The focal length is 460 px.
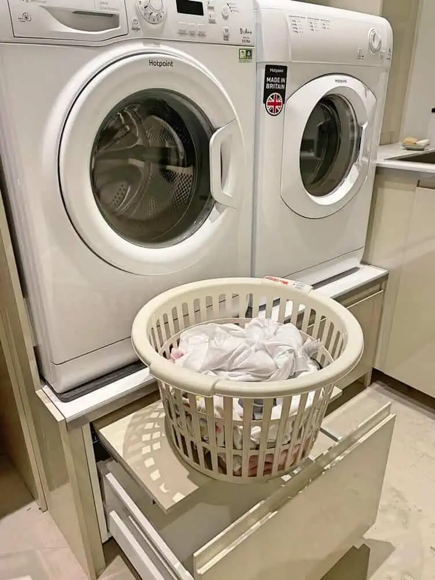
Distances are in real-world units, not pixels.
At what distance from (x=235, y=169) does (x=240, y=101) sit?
16 cm

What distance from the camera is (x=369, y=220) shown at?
1.68 meters

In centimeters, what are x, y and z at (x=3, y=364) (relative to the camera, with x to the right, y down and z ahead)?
(-55, 19, 120)

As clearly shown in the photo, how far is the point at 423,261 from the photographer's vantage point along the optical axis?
152 cm

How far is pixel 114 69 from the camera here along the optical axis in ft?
2.81

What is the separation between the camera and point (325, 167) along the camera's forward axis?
4.85 feet

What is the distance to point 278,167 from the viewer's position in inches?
48.3

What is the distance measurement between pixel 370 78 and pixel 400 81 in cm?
79

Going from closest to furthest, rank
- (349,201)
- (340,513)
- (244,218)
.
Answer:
(340,513) → (244,218) → (349,201)

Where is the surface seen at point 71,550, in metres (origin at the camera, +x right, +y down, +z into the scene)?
(-0.38, 0.68, 1.21)

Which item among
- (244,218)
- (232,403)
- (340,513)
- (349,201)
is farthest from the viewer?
(349,201)

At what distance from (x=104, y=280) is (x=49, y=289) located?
12 cm

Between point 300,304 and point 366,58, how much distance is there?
2.44ft

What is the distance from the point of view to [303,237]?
55.1 inches

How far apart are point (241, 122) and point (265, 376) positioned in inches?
24.5

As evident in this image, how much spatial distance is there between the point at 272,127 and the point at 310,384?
710mm

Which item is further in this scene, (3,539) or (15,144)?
(3,539)

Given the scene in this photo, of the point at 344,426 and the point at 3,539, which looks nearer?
the point at 3,539

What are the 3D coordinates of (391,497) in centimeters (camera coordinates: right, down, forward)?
(51, 60, 134)

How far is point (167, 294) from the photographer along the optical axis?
106 cm

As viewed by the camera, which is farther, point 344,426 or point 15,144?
point 344,426

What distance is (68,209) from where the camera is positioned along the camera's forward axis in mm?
893

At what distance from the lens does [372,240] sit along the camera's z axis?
5.54ft
